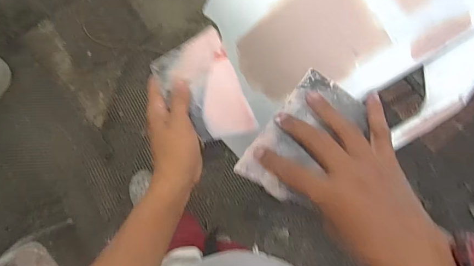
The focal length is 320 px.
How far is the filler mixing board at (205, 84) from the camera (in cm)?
42.1
